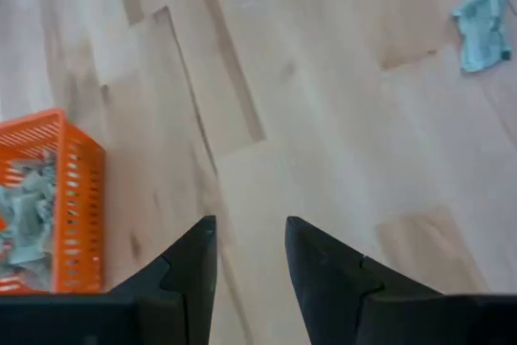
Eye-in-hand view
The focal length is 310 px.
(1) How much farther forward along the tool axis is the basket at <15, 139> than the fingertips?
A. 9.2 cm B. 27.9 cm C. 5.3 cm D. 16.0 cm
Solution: D.
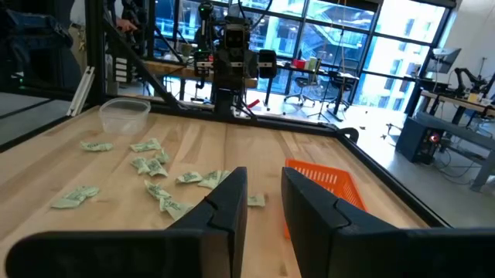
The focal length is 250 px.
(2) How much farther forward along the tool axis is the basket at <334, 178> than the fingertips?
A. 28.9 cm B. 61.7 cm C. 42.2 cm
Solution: A.
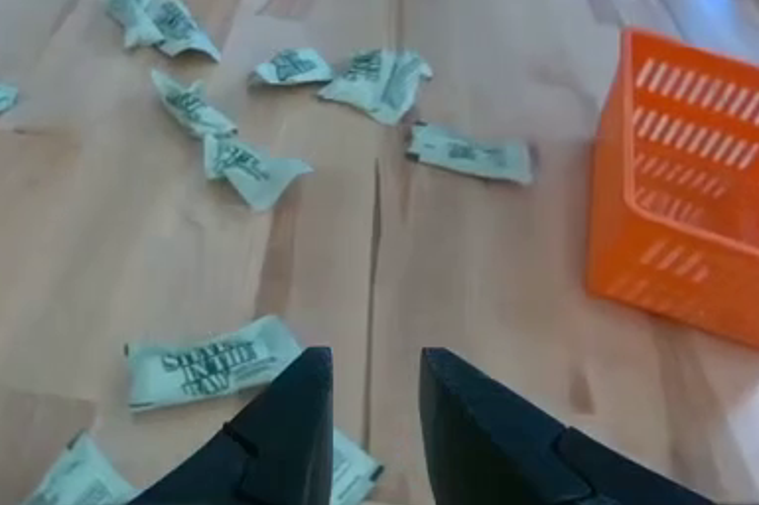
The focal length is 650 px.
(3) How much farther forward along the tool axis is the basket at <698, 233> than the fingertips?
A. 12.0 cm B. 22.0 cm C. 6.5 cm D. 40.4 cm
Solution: A.
